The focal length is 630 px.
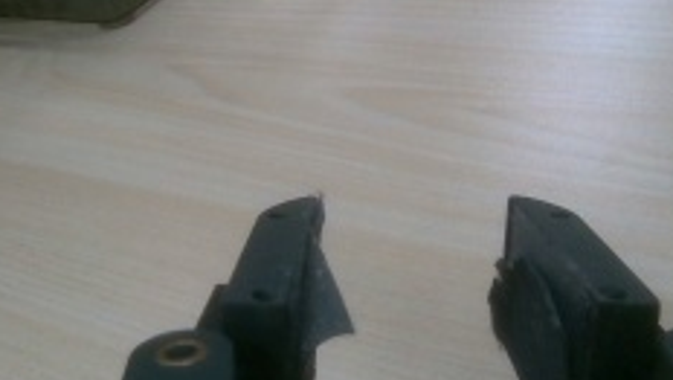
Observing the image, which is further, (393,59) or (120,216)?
(393,59)

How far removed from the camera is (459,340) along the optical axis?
145 mm

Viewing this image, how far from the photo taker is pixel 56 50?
0.998 ft

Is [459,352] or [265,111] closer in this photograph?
[459,352]

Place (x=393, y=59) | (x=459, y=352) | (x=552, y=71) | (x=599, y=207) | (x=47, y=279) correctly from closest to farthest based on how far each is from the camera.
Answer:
(x=459, y=352) < (x=599, y=207) < (x=47, y=279) < (x=552, y=71) < (x=393, y=59)

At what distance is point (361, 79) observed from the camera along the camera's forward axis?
0.23m

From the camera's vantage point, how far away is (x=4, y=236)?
0.21 metres

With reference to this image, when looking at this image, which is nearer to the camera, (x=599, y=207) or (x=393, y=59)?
(x=599, y=207)

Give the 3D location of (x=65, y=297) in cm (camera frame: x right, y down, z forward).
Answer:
(-7.7, 3.1, 18.1)

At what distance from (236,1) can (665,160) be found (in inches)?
8.23

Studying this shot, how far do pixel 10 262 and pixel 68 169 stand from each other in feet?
0.14

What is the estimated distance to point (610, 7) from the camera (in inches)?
9.43

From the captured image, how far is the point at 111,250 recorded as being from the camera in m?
0.19

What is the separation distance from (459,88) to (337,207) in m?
0.07

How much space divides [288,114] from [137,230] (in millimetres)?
67

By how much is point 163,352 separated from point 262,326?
1.1cm

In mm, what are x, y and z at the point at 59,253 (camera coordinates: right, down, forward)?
(-85, 20, 195)

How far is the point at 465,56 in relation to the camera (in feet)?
0.76

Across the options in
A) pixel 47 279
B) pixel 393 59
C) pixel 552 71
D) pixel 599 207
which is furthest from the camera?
pixel 393 59

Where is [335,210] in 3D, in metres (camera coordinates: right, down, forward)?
(0.000, 0.006, 0.186)

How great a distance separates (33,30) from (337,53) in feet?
0.57

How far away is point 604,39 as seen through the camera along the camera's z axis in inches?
8.81

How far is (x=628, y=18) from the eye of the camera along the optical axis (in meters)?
0.23
